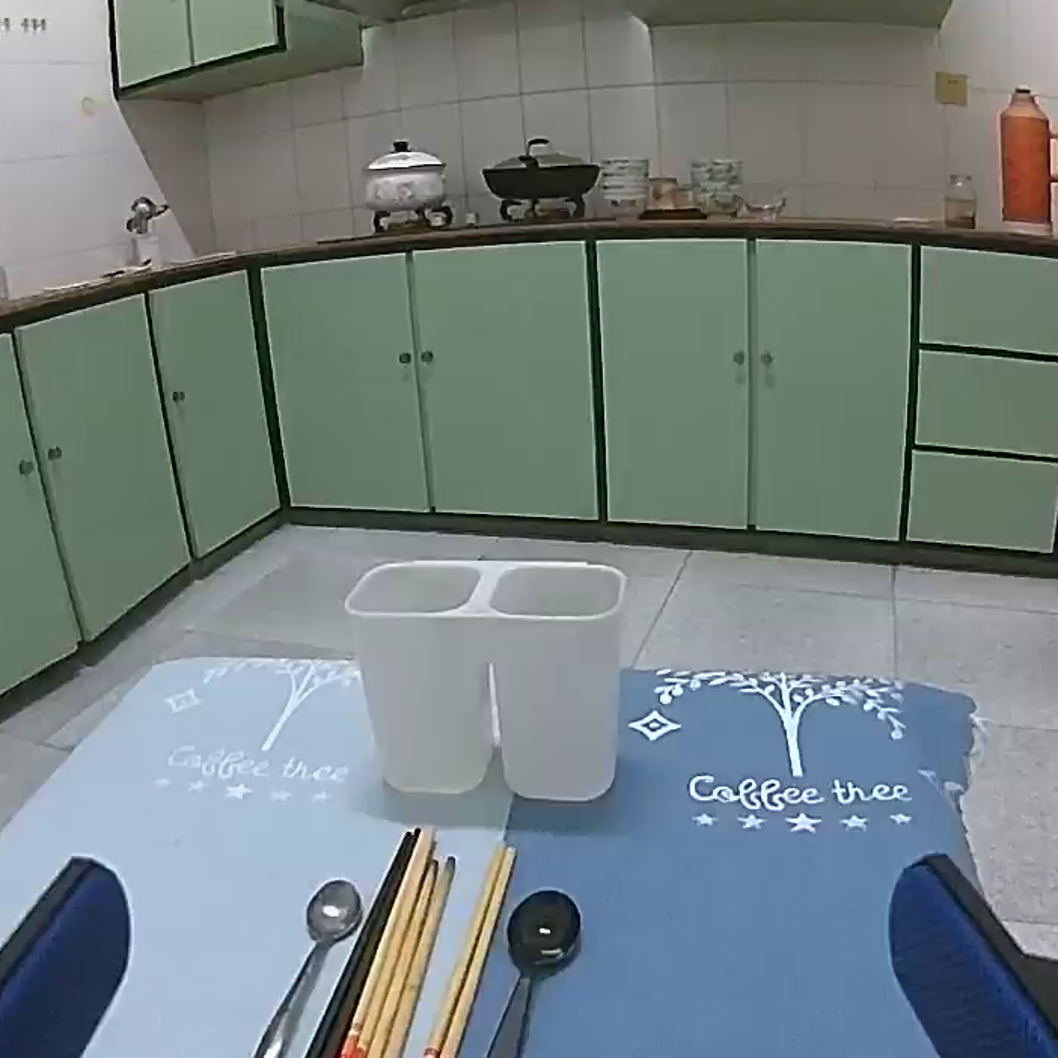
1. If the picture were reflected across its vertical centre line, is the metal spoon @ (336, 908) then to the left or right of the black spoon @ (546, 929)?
right
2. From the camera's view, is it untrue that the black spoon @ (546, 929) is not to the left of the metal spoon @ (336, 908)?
no
